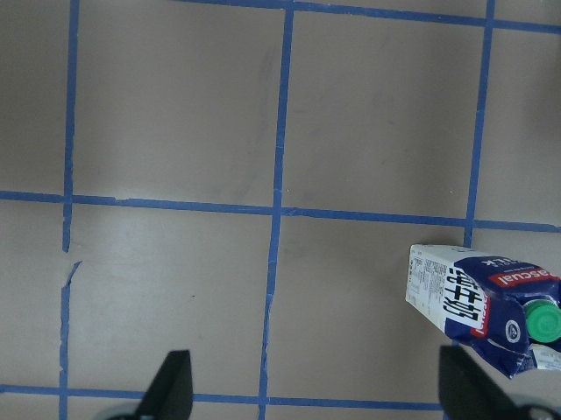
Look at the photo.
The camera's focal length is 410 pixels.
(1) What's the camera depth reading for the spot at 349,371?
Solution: 51 centimeters
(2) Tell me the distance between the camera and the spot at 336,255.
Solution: 50 centimeters
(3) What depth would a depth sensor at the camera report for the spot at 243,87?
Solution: 47 centimeters
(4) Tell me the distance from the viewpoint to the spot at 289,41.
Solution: 47 centimeters
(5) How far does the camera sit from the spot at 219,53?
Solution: 47 centimeters
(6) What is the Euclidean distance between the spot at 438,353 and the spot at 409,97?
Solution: 32 centimeters
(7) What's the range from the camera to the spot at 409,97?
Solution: 48 centimeters
